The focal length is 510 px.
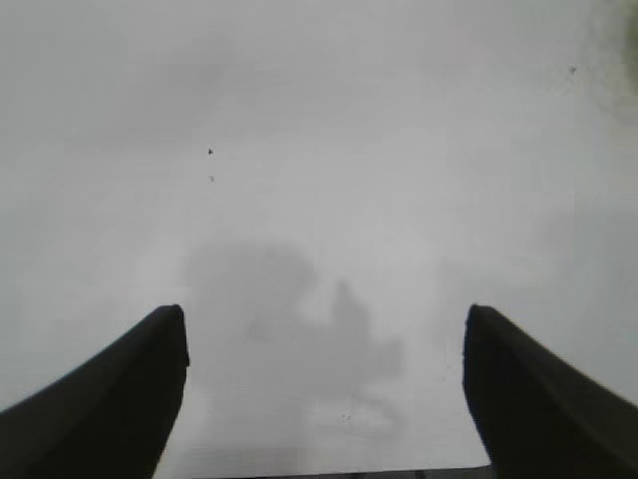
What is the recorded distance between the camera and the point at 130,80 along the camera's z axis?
38.2cm

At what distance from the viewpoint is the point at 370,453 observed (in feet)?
1.136

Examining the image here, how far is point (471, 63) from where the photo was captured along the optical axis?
0.371m

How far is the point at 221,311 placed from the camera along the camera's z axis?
362 mm

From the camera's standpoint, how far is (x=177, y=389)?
117 mm

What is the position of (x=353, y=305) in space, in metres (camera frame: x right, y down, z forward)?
(0.019, 0.055, 0.358)

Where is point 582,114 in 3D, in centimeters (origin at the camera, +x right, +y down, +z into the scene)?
(18.0, -7.9, 36.4)

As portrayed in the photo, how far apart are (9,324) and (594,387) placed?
1.285ft

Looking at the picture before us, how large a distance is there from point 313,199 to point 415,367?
136mm

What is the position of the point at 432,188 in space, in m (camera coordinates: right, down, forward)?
(0.075, -0.027, 0.364)

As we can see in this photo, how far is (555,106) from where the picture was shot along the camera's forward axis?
0.366 metres

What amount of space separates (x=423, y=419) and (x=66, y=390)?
0.303 m

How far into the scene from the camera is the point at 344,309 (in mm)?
358

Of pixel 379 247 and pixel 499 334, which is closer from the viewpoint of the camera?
pixel 499 334

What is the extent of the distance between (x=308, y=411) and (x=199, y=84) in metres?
0.246

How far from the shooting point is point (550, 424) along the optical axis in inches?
3.26

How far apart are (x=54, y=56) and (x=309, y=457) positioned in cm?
34.3

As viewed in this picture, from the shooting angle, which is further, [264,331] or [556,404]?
[264,331]

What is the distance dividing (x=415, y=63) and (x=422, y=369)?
0.216 metres

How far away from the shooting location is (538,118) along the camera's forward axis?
0.365 m

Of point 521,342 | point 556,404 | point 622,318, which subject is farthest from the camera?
point 622,318

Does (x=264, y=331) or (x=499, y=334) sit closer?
(x=499, y=334)

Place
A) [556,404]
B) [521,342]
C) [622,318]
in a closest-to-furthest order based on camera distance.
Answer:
[556,404], [521,342], [622,318]
